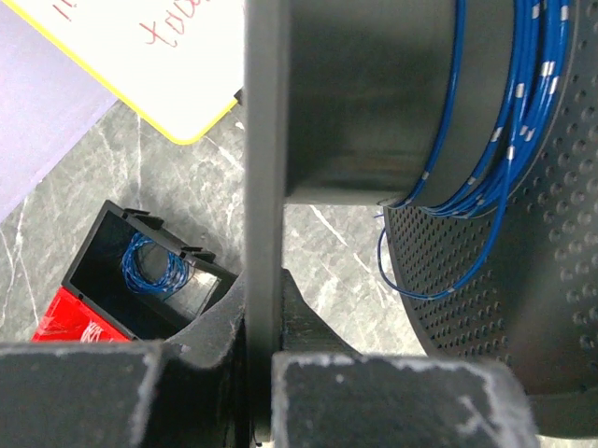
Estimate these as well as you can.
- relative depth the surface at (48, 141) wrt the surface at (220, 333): 476 millimeters.
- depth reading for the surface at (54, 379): 32 millimeters.
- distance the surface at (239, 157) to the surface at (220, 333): 452 millimeters.
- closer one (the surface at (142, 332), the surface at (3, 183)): The surface at (142, 332).
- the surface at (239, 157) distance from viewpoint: 520 millimeters.
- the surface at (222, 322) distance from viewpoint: 92 millimeters.
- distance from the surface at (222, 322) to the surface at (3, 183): 631 millimeters.
